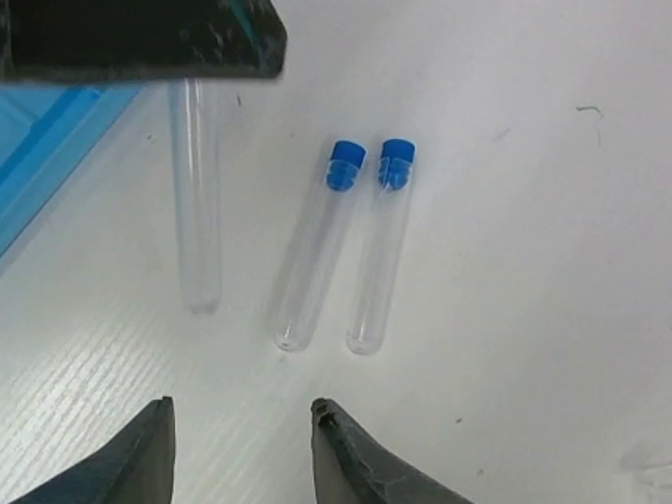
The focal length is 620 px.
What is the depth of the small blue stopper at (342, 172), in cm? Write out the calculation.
Real span: about 2.0 cm
Edge pixels: (336, 191), (352, 142)
Span in pixels = sqrt((352 - 336)^2 + (191 - 142)^2) = 52 px
Distance = focal length * real span / span in pixels = 620 * 2.0 / 52 = 23.8 cm
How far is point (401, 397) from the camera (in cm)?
23.5
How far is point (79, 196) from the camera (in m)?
0.248
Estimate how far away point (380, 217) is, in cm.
24.3
